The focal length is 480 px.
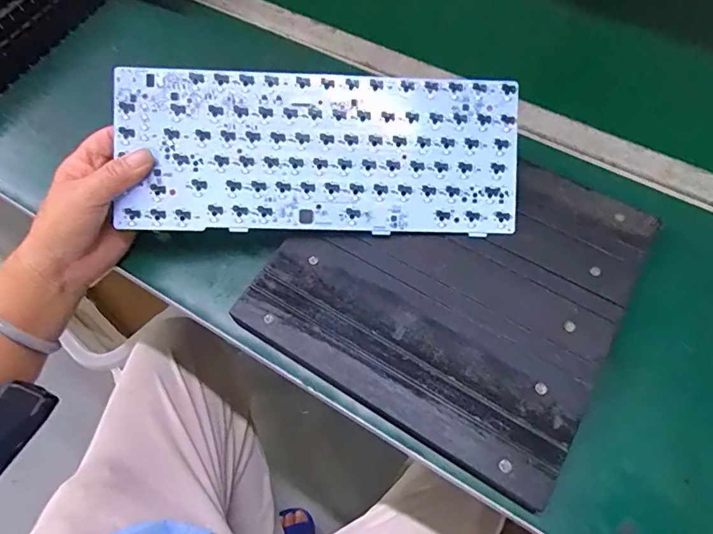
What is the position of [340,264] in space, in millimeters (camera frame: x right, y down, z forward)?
(-13, -2, 370)

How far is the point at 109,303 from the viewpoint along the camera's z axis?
1.223 m

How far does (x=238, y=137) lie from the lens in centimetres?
37.0

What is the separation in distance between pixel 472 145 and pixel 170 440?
48.1 centimetres

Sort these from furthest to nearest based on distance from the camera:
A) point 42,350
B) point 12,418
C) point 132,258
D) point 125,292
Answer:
point 125,292, point 132,258, point 42,350, point 12,418

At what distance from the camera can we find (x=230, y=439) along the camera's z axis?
613 mm

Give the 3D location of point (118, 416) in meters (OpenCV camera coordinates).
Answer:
(-0.284, 0.178, 0.570)

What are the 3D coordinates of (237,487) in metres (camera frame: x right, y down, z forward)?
(-0.152, 0.282, 0.610)

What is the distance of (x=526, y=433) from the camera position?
1.028 ft

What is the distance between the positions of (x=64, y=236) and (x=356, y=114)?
23.6 cm

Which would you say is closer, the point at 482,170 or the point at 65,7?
the point at 482,170

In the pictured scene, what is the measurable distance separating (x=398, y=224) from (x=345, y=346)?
0.106m

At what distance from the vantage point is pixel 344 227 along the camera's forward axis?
1.232 feet

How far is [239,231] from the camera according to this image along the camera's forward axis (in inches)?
14.72

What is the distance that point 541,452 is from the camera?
1.010ft

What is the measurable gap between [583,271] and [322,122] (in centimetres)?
23.2

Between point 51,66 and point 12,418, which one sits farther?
point 51,66

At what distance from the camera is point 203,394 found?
0.602 m

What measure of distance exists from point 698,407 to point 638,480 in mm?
70

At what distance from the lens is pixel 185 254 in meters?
0.383

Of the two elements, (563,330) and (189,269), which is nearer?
(563,330)

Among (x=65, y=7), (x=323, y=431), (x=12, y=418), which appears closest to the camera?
(x=12, y=418)

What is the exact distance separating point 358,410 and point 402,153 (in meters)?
0.197
